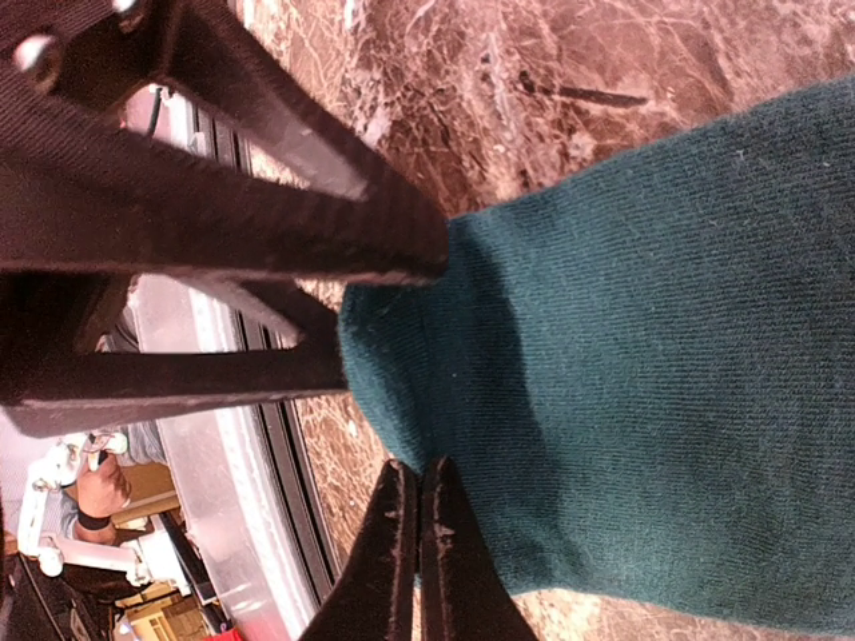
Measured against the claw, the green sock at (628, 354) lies right.
